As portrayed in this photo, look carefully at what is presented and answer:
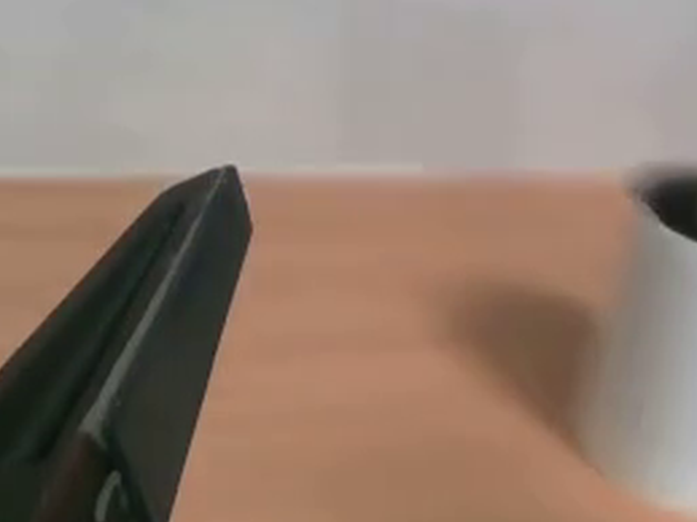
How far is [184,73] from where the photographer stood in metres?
0.92

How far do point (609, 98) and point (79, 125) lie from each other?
588mm

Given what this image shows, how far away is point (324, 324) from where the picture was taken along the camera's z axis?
70.4cm

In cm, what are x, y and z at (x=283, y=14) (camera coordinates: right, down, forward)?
(-6.3, -24.9, 90.2)

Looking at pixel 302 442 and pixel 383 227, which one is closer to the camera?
pixel 302 442

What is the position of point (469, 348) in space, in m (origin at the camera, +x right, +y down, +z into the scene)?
(0.096, 0.069, 0.689)

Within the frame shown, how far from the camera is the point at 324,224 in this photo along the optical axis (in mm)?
848

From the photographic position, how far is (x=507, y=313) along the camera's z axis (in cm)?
73.6

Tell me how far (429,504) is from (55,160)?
22.89 inches

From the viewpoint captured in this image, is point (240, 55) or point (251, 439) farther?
point (240, 55)

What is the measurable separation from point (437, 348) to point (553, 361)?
93mm

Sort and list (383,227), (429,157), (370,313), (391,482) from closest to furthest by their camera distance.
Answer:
1. (391,482)
2. (370,313)
3. (383,227)
4. (429,157)

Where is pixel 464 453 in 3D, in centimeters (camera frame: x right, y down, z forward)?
(7.8, 12.9, 58.5)

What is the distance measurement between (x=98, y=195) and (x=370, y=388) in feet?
1.21

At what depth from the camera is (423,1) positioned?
919 millimetres

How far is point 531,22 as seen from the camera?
950 millimetres

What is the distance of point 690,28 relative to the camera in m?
0.99

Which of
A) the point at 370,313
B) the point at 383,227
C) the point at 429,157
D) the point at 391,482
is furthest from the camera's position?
the point at 429,157

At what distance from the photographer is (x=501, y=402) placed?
63.5cm

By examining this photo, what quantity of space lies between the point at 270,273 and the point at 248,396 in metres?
0.16

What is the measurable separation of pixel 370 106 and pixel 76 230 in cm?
33.9

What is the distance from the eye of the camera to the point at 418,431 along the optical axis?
0.60 m

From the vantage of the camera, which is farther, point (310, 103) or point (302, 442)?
point (310, 103)
